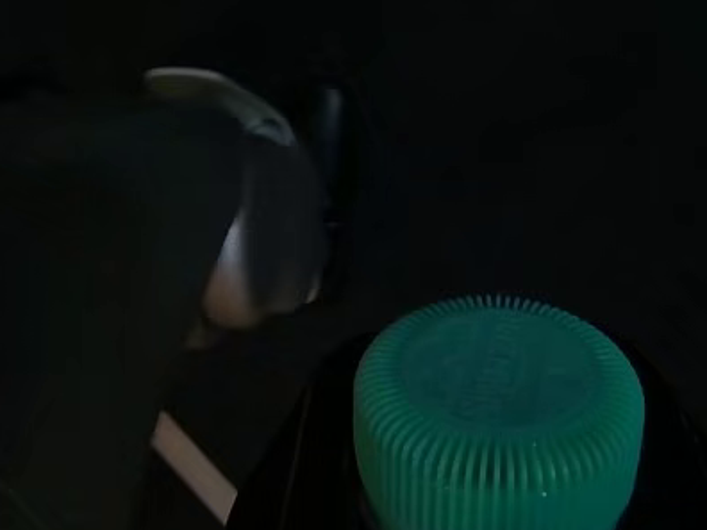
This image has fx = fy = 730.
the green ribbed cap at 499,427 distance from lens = 0.064 m
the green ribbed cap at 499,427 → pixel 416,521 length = 0.011 m
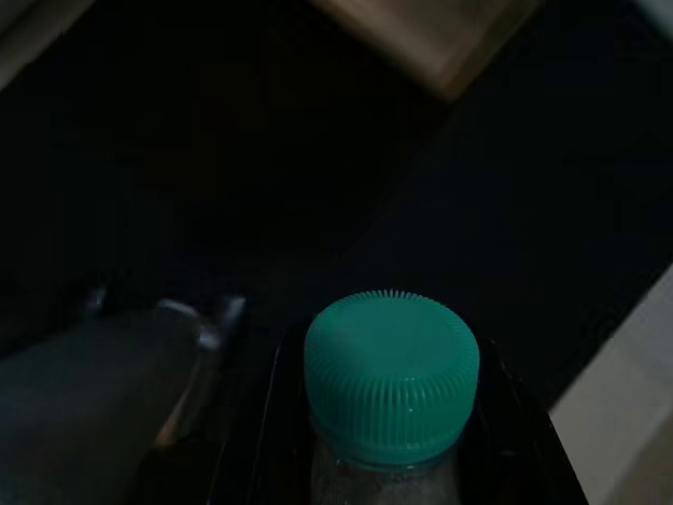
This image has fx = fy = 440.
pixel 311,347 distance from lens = 0.070 m
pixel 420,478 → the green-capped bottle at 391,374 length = 0.018 m
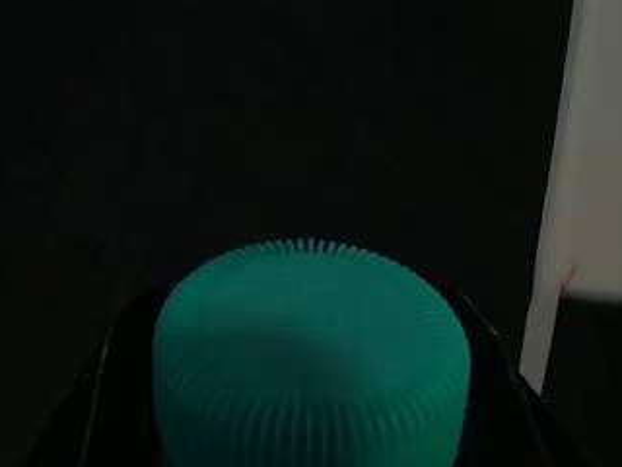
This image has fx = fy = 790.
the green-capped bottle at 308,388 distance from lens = 0.065 m
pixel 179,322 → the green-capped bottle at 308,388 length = 0.014 m
